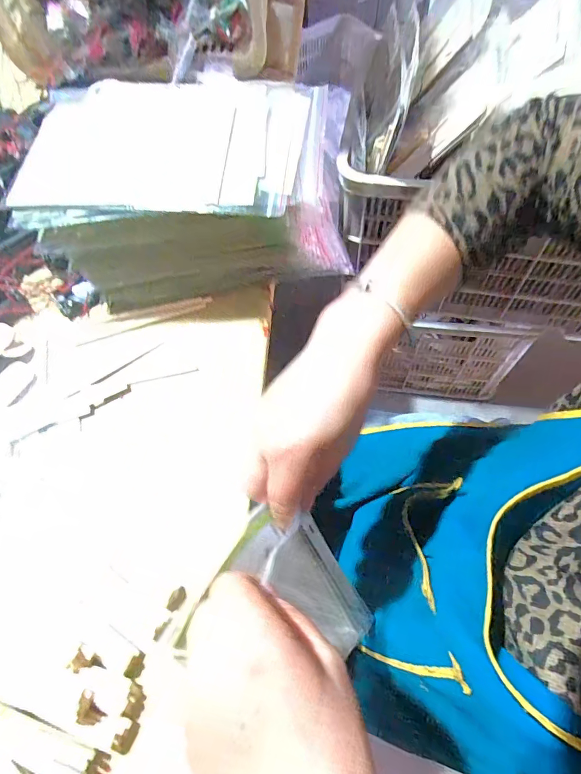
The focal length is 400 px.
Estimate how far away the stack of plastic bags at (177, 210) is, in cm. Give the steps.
Edges: (5, 199), (338, 199)
Physical size ≈ 33.8 cm
Size in the image = 338 − 5 = 333 px
Depth = focal length × physical size / size in the image = 400 × 33.8 / 333 = 40.6 cm
